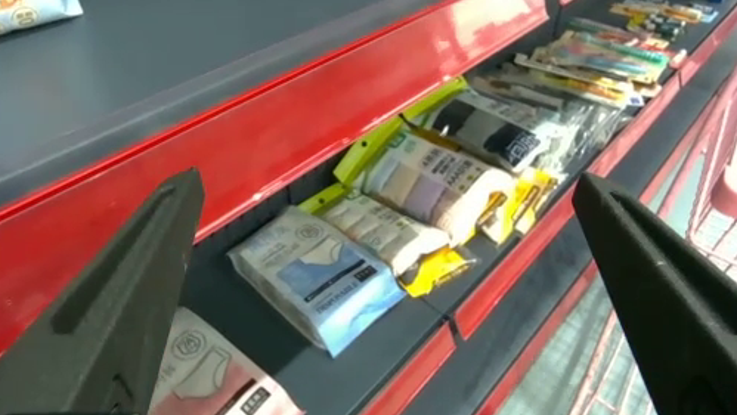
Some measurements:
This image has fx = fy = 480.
[INFO] point (89, 331) z-depth: 82 mm
[INFO] measured depth of the red-edged shelf near (253, 98): 186 mm
[INFO] nearer item, point (659, 8) vs point (40, 350): Point (40, 350)
[INFO] Distance (the red-edged shelf near (253, 98), point (610, 46)): 1105 mm
[INFO] shallower of point (590, 282) and point (33, 107): Point (33, 107)
[INFO] point (610, 46) camera distance: 1077 mm
[INFO] sensor-to-point (48, 328) distance: 81 mm
[INFO] dist point (48, 328) to point (40, 350): 5 mm
